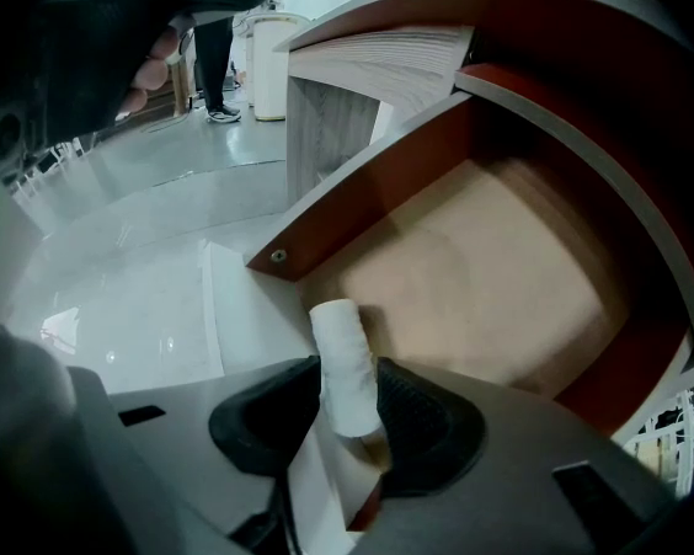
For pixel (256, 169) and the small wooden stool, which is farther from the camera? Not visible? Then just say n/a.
n/a
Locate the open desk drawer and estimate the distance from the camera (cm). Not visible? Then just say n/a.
(480, 272), 10.4 cm
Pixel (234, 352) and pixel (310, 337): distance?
The actual distance between pixel (234, 352) and pixel (310, 337) is close to 6.2 cm.
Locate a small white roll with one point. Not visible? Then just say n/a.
(339, 334)
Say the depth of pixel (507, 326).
Along the camera's viewing axis, pixel (507, 326) is 9.0 cm out.
